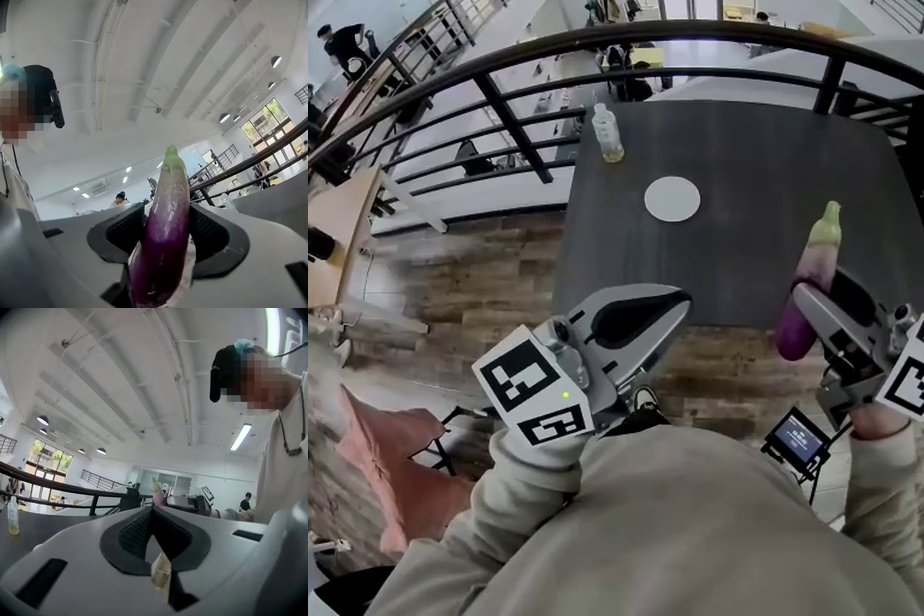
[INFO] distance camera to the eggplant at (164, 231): 7 cm
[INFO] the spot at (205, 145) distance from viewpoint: 546 cm
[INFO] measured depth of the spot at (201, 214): 7 cm
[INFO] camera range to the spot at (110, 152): 247 cm
